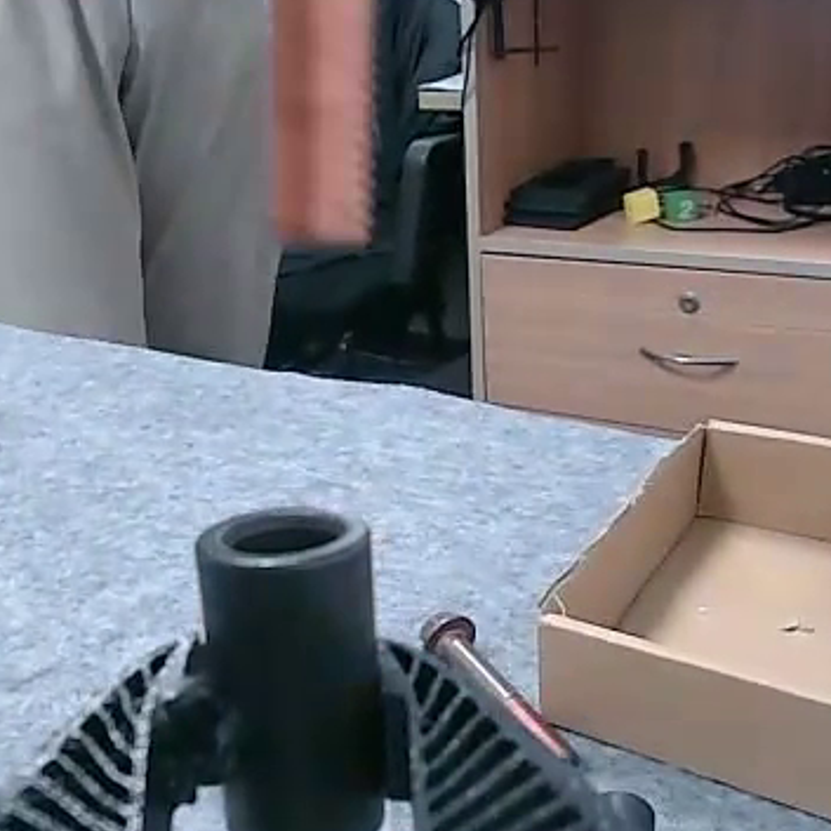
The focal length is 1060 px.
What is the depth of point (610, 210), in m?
1.25
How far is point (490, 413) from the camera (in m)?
0.52
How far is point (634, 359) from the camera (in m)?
1.17
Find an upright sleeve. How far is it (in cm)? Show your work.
Pixel: (290, 639)
Edge pixels: (211, 690), (380, 677)
Span in pixels = sqrt((380 - 211)^2 + (690 - 677)^2) = 169 px
Physical span ≈ 1.9 cm
Distance from the camera = focal length * physical span / span in pixels = 1060 * 1.9 / 169 = 11.9 cm
